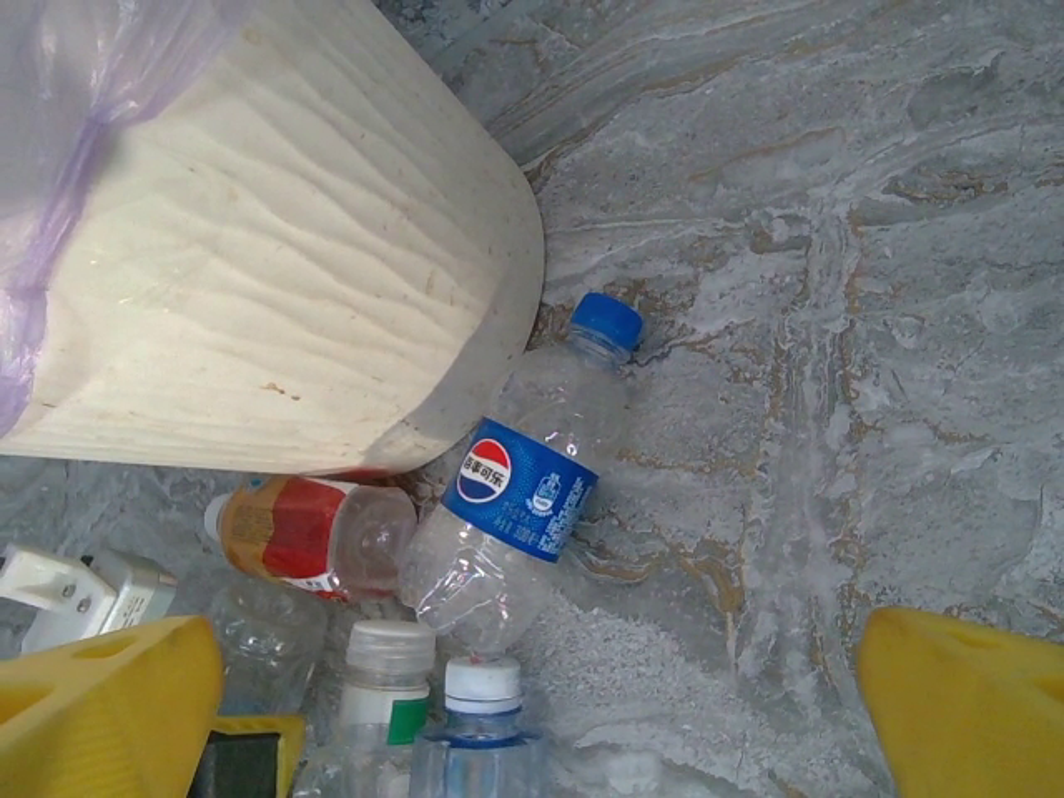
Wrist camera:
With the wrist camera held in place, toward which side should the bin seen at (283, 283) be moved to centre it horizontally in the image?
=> right
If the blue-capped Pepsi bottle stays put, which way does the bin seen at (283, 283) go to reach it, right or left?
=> right
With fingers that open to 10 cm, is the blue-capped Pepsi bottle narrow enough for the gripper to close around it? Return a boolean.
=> true
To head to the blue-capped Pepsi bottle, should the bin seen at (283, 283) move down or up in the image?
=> down
